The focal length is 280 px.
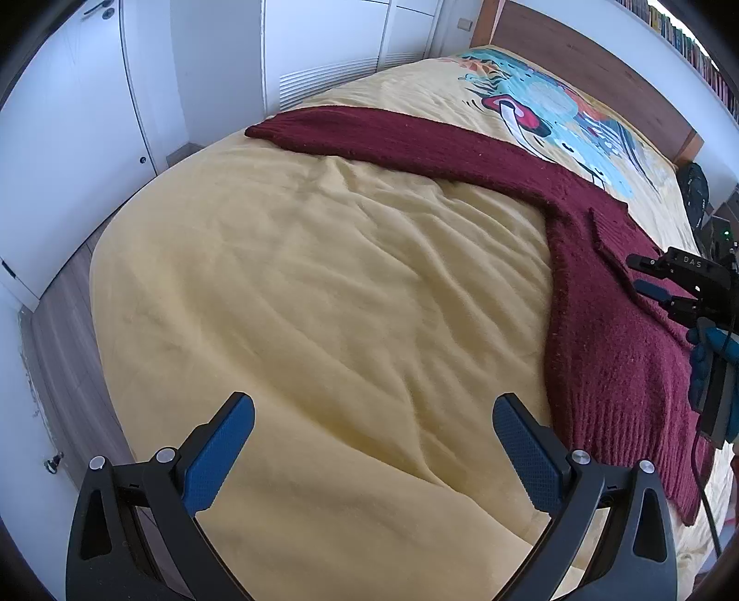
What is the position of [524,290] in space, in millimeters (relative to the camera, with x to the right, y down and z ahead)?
(139, -19, 237)

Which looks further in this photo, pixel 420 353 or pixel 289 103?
pixel 289 103

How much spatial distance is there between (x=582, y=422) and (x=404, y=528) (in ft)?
0.523

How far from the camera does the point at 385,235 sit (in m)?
0.246

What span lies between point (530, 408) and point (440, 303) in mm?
111

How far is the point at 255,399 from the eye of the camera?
0.161 m

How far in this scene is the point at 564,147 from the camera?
1.480ft

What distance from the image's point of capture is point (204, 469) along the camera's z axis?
64 mm

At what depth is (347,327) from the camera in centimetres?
20.1

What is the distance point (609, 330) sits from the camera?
0.692ft

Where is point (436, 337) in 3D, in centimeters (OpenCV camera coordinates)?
(4.6, 2.0, 20.7)

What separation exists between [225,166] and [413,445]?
1.175ft

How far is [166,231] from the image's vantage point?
23.0 centimetres

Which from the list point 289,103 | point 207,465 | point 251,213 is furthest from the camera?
point 289,103

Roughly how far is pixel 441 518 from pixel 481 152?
0.406m

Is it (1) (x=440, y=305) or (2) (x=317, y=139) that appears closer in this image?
(1) (x=440, y=305)

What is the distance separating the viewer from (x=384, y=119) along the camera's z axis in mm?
346

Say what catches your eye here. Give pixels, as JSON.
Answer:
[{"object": "black cable", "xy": [709, 517]}]
